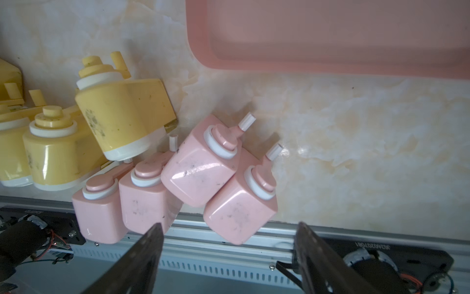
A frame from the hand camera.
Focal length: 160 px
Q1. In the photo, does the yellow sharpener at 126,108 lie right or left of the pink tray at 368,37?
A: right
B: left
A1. B

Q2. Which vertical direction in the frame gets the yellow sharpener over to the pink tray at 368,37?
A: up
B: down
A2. A

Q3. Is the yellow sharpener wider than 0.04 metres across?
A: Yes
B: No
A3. A

